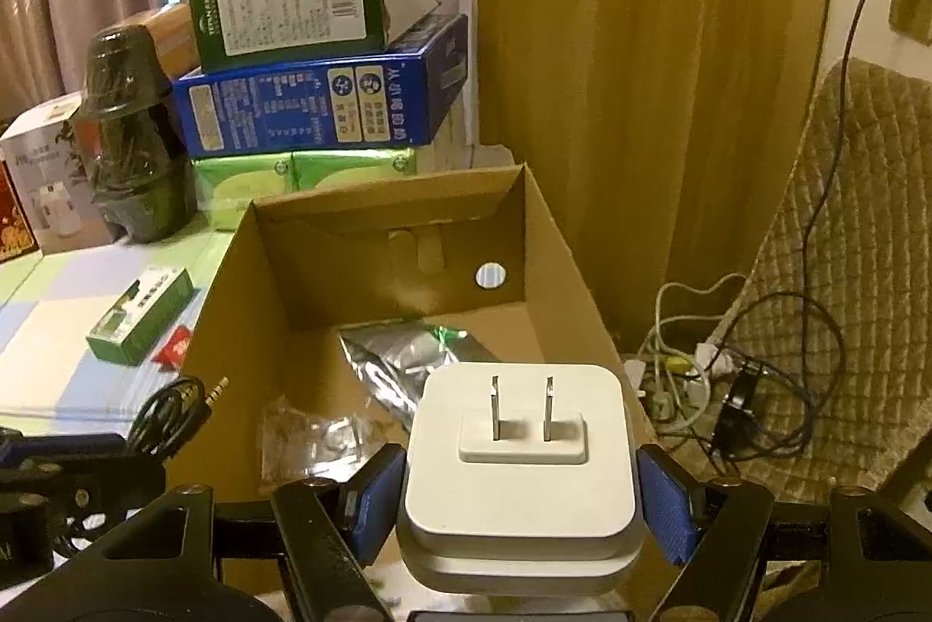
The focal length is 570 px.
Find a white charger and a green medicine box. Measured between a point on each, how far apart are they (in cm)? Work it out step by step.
White charger: pixel (520, 498), depth ≈ 11.6 cm
Green medicine box: pixel (129, 329), depth ≈ 42.2 cm
Gap across the image ≈ 34.5 cm
Depth gap = 42.2 - 11.6 = 30.6 cm
Total distance = √(gap across the image² + depth gap²) = √(34.5² + 30.6²) = 46.1 cm
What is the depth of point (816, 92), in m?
0.73
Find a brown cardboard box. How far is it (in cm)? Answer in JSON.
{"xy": [312, 263], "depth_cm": 42.4}
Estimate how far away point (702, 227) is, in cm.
87.7
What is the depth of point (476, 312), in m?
0.48
